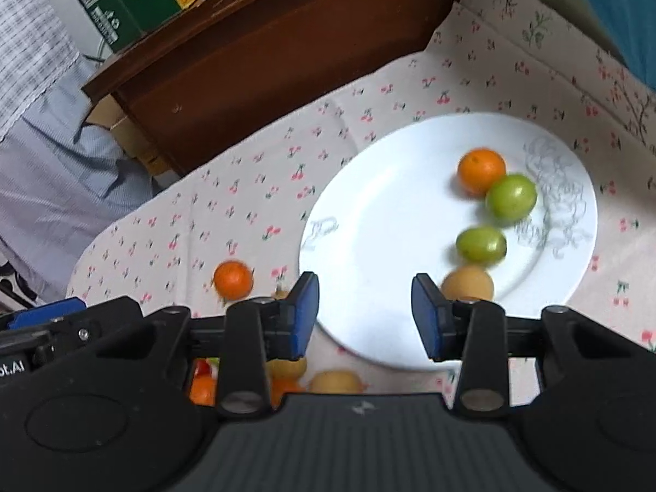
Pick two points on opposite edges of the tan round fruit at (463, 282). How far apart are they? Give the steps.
Physical span ≈ 2.8 cm
Endpoints: (442, 282), (493, 282)
Apparent span = 493 - 442 = 51 px
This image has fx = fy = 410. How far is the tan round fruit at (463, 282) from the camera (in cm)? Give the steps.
Depth = focal length * physical span / apparent span = 410 * 2.8 / 51 = 22.5 cm
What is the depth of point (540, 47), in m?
0.287
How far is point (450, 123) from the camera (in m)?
0.328
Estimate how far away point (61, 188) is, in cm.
57.2
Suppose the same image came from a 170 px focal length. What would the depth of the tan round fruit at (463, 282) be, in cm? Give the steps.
Depth = focal length * physical span / apparent span = 170 * 2.8 / 51 = 9.3 cm
